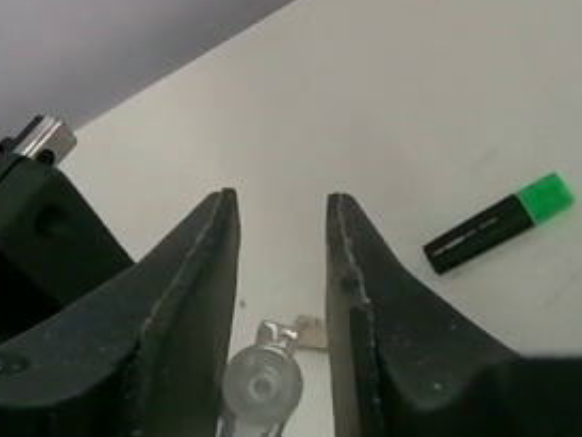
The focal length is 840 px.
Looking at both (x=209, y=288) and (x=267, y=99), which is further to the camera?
(x=267, y=99)

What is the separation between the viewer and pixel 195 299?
0.368 ft

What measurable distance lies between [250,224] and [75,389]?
1.884 feet

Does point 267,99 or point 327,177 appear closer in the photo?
point 327,177

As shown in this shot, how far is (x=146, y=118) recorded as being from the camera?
0.736m

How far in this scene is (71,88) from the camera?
2.552ft

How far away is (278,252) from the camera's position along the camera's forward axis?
2.034ft

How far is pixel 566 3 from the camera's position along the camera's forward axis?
655mm

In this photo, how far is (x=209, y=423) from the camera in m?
0.135

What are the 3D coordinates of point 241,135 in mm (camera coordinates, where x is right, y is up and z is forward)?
(-40, 70, 691)

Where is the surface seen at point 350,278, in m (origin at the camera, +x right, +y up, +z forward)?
(0.008, -0.007, 0.106)

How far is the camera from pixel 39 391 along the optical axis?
0.214 ft

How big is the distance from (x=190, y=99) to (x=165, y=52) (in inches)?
3.55

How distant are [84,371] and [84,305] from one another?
23mm

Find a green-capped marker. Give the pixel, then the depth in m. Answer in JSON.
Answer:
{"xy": [497, 220], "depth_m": 0.561}

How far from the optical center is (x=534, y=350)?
1.716 ft

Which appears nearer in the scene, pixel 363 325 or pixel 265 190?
pixel 363 325

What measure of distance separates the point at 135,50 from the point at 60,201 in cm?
61.3
